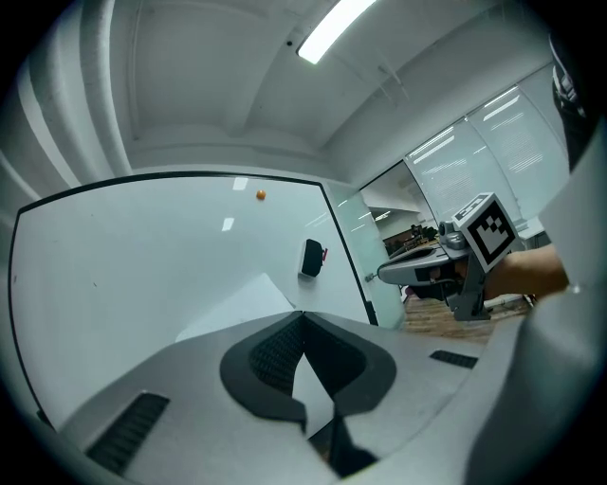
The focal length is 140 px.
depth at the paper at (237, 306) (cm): 29.6
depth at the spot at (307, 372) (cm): 30.4
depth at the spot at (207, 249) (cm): 29.9
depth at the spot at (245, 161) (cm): 150.5
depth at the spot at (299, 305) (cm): 38.4
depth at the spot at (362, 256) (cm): 185.5
